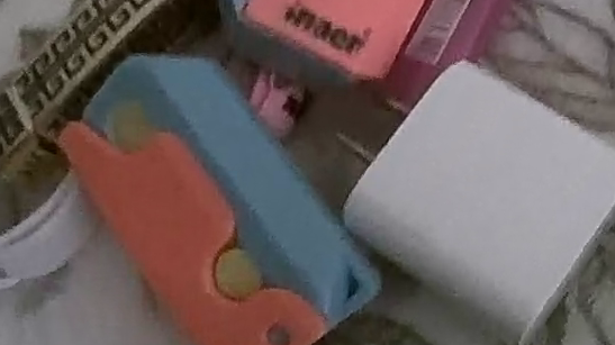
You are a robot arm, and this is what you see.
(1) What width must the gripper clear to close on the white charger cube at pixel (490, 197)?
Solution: 4.0 centimeters
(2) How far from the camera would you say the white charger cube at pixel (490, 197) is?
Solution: 11.9 centimeters
